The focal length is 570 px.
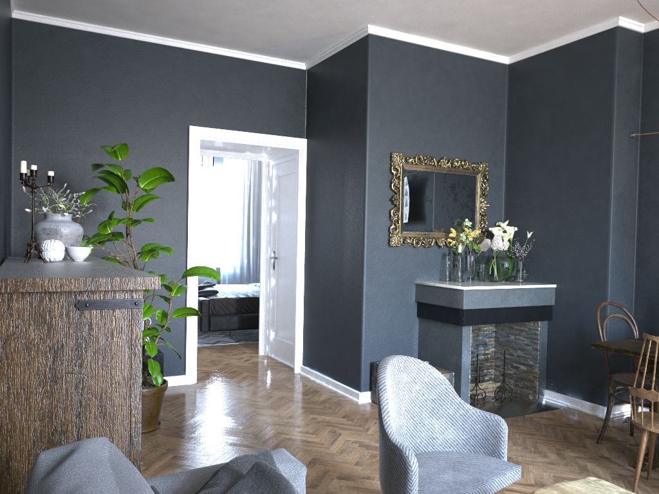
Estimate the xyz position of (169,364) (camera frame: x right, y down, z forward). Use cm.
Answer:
(-140, 95, 500)

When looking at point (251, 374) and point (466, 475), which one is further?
point (251, 374)

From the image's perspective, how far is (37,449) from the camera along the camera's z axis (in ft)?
5.41

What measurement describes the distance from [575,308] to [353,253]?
1.83m

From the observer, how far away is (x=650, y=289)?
4342 mm

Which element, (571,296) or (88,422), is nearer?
(88,422)

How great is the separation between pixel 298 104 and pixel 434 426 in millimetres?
3836

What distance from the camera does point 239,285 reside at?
8.50 m

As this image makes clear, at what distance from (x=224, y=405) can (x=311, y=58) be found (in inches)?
127

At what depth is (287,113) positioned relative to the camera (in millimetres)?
5455

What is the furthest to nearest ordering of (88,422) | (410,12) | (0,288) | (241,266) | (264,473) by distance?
(241,266), (410,12), (88,422), (0,288), (264,473)

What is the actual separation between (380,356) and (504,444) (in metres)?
2.34

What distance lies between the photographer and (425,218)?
15.8 ft

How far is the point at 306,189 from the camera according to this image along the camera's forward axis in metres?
5.52

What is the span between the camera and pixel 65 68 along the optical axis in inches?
179

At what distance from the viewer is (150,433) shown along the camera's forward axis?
375 centimetres

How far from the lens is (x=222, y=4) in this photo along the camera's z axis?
4.15 m

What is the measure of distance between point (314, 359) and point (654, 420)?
2978 mm

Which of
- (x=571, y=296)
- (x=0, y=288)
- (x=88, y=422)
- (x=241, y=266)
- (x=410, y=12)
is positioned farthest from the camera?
(x=241, y=266)

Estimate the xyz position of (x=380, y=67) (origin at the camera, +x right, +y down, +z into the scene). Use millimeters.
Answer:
(406, -1519, 4586)

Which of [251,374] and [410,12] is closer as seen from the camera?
[410,12]

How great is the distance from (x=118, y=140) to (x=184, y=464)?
9.09ft

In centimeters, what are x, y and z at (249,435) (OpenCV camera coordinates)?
(-53, 118, 376)
